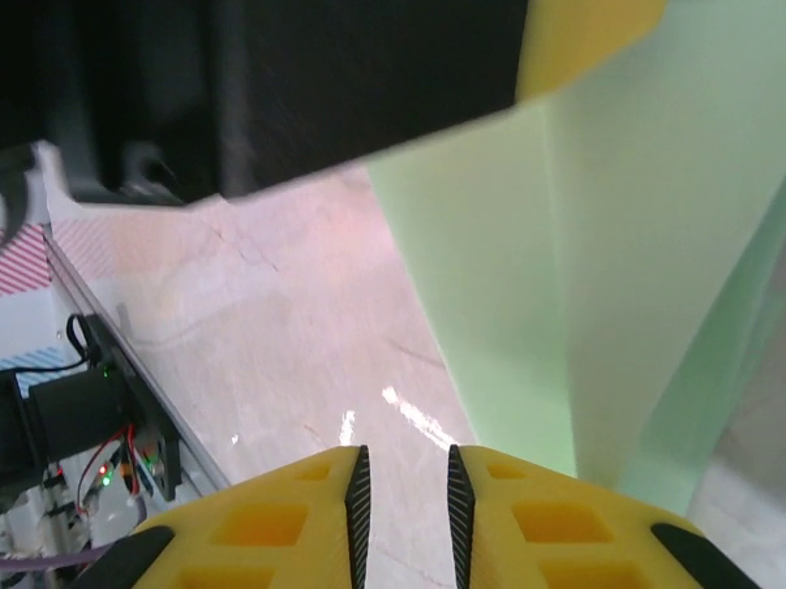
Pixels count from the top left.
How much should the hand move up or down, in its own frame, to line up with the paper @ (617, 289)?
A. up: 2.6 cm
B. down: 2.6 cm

A

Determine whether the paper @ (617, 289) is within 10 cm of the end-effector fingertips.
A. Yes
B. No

A

